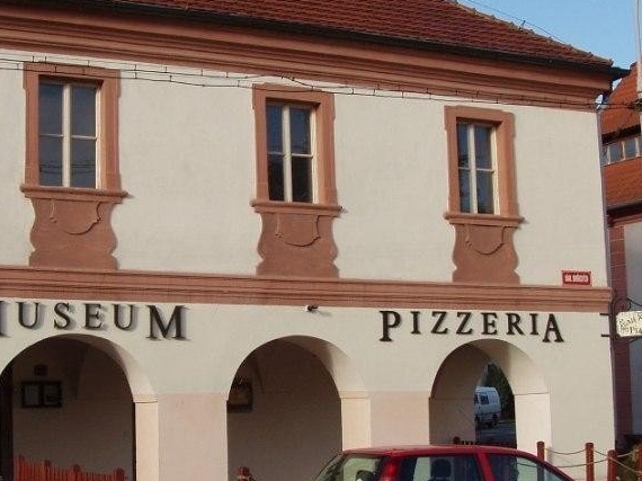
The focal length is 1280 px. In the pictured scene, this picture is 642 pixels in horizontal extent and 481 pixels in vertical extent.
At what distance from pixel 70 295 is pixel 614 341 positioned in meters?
21.8

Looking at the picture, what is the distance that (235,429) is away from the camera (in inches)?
780

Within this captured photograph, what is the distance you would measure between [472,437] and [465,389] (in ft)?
2.66

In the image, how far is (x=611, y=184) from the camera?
35122mm

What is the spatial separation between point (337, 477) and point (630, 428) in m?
22.8

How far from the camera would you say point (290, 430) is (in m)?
20.3

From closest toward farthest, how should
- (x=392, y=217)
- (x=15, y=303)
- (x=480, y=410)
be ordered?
1. (x=15, y=303)
2. (x=392, y=217)
3. (x=480, y=410)

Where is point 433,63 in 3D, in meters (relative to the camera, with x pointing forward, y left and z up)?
(18.91, -1.63, 2.58)

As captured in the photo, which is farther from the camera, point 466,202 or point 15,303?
point 466,202

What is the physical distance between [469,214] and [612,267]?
16.9 m

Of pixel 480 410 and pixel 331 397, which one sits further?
pixel 480 410

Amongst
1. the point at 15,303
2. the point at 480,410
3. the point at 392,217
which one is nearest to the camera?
the point at 15,303

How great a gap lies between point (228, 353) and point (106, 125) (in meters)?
3.39

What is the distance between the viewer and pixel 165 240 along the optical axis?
54.7ft

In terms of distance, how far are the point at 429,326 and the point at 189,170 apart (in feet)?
13.8

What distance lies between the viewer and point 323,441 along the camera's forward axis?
67.1ft

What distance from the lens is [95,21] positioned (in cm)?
1645

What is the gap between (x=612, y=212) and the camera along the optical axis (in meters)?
34.2

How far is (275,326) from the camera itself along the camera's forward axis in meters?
17.3

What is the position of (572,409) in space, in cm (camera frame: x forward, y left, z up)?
(1953, -378, -255)

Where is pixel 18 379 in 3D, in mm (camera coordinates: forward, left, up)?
(17874, 4287, -1965)

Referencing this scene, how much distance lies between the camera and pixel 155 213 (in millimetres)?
16666
